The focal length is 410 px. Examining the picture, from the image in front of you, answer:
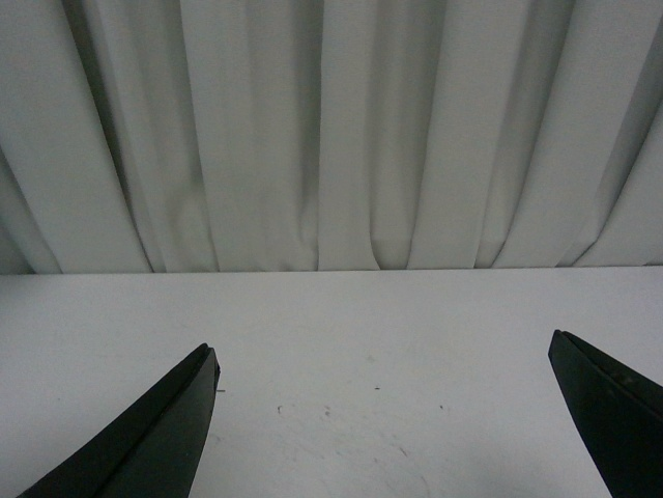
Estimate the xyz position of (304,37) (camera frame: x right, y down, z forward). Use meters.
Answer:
(-0.029, -0.227, 0.431)

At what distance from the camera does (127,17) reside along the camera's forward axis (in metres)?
0.41

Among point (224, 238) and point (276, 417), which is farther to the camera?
point (224, 238)

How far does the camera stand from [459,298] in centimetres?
56.1

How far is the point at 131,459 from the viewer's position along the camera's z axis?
6.6 centimetres

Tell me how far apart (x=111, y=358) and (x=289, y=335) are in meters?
0.21

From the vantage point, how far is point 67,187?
1.729 ft

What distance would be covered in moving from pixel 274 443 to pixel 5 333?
38.5cm

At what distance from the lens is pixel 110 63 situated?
1.447 ft

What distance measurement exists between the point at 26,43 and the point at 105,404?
38.1 cm

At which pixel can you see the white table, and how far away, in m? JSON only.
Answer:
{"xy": [362, 331], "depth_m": 0.507}

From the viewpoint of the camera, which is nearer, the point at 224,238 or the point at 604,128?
the point at 604,128

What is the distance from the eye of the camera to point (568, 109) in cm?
45.7

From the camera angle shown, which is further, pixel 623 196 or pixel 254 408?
pixel 623 196

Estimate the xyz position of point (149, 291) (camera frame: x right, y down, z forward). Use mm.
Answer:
(-257, 52, 581)

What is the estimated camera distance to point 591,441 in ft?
0.28

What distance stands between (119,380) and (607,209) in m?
0.65

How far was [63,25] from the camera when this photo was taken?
1.393ft
